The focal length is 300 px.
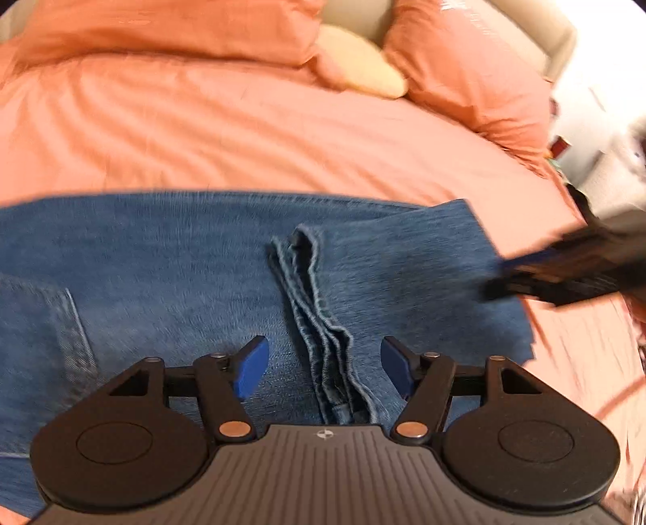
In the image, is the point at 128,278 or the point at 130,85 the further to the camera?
the point at 130,85

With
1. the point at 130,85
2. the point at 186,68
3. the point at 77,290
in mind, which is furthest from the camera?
the point at 186,68

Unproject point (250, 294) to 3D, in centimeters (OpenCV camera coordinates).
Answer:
(-5.2, 1.4, 20.5)

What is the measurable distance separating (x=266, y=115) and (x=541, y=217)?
23.14 inches

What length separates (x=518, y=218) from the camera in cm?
46.1

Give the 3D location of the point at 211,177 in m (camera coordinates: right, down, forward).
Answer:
(-0.107, -0.092, 0.260)

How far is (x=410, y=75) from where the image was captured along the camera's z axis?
0.528m

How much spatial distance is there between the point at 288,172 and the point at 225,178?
2.65 inches

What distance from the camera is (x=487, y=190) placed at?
462mm

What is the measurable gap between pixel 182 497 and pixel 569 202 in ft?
3.533

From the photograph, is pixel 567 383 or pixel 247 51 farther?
pixel 247 51

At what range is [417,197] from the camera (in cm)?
35.6

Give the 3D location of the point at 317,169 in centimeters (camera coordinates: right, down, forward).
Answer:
(-0.7, -11.5, 31.5)

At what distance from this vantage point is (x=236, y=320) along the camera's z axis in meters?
0.191

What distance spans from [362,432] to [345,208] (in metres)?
0.243

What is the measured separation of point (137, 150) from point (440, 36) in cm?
64.1

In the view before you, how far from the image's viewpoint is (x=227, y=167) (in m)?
0.273

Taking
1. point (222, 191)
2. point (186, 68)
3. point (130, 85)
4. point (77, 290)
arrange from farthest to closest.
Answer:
point (186, 68)
point (130, 85)
point (222, 191)
point (77, 290)

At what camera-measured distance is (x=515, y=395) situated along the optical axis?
0.219ft

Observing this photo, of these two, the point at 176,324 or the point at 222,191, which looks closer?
the point at 176,324

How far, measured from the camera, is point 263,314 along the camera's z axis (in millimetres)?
199

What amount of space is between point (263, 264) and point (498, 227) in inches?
14.60

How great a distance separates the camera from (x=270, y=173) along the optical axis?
28.8 centimetres
